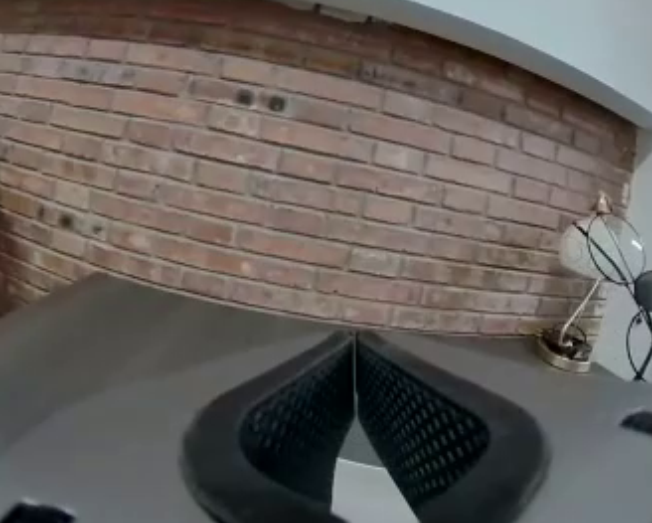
Prompt: How far does the camera sit from the spot at 579,56 (m)? No need to be exact. Digits only.
Response: 0.42

Prompt: What is the Euclidean distance between the spot at 412,60 and the spot at 338,428 (m)? No need to be exact. Digits only.
Response: 0.69

Prompt: Using depth, how far is the spot at 227,287 from the spot at 352,90 (m)? No need to be exact. Digits only.
Response: 0.51

Prompt: Taking the spot at 352,90 as the closer one, how much farther is the spot at 227,287 (m)? No need to be exact. Digits only.
Response: 0.10

Prompt: What's the depth to the spot at 412,60 (m)? No need to be exact. Digits only.
Response: 0.55

Prompt: What depth does the camera see the spot at 120,150 at (m)? No need to be exact. Digits only.
Response: 0.58

Prompt: I want to know how far the spot at 338,428 is from the camera. Report lengths in m. No need to be exact. Digits only.
Response: 0.11

Prompt: Please report the distance between the lens and the spot at 96,253. Report lengths in m. No need to be exact. Digits only.
Response: 0.64

